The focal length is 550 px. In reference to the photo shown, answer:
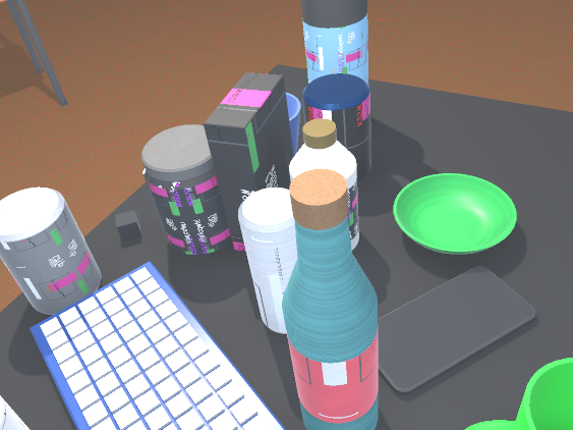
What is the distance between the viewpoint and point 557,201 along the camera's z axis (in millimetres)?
589

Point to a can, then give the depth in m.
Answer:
(43, 249), 0.493 m

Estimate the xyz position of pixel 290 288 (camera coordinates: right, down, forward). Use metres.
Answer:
(0.002, 0.044, 0.332)

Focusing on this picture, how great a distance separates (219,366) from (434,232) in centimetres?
25.7

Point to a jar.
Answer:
[185, 190]

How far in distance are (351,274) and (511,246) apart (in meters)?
0.30

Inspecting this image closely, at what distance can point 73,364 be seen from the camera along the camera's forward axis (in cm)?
48.1

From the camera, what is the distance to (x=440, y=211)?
592 mm

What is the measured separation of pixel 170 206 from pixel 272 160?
0.11 meters

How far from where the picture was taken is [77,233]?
1.736ft

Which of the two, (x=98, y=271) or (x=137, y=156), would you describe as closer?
(x=98, y=271)

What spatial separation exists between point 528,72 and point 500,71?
0.310 ft

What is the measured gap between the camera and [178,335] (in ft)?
1.61

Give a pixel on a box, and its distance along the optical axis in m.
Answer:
[249,143], 0.485 m

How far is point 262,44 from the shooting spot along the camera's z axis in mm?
2400

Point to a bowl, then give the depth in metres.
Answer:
(455,213), 0.587 metres

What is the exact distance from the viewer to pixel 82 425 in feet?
1.44

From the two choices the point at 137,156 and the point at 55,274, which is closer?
the point at 55,274

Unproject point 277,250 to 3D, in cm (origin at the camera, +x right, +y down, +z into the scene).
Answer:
(-0.7, 2.7, 42.5)

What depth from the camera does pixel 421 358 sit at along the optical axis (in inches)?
18.01

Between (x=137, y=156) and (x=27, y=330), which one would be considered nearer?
(x=27, y=330)
